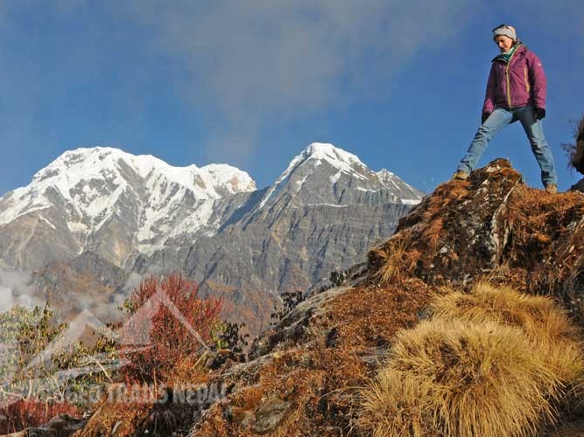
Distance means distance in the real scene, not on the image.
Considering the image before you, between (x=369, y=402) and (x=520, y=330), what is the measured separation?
222 centimetres

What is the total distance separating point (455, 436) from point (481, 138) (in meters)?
6.55

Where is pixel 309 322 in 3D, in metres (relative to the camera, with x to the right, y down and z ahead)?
(0.31, 1.82, 8.36)

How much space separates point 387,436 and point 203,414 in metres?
2.76

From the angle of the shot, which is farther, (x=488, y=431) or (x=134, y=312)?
(x=134, y=312)

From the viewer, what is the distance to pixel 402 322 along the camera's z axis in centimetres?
730

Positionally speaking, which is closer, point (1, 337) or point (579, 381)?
point (579, 381)

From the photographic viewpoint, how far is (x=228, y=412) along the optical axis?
20.5 feet

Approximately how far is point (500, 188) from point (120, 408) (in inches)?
310

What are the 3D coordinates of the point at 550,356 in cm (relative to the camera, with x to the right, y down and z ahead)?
(304, 162, 560)

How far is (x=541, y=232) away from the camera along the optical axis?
27.0ft

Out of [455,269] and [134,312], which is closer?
[455,269]

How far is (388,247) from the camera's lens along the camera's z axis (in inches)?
373

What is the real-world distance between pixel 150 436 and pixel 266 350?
97.8 inches

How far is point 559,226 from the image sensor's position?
26.6ft

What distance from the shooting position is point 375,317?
7598 mm

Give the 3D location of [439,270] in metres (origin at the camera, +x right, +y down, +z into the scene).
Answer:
(2.63, 0.93, 8.47)

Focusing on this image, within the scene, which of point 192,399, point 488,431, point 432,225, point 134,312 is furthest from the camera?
point 134,312

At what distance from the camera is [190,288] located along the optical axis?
11092 mm

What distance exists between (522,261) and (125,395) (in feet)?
23.9

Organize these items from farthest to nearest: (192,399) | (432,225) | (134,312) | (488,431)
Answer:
(134,312) → (432,225) → (192,399) → (488,431)

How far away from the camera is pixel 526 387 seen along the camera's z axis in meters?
5.13

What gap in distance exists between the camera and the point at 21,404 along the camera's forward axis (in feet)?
50.0
